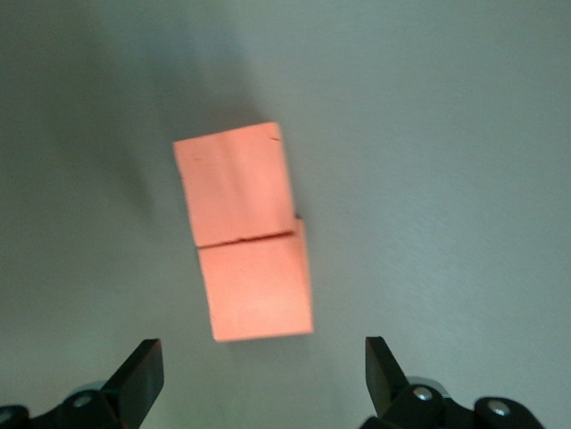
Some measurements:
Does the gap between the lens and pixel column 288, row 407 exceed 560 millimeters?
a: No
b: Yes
a
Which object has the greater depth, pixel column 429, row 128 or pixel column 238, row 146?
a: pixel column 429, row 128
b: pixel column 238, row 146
a
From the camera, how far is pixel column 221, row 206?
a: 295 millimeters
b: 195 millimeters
b
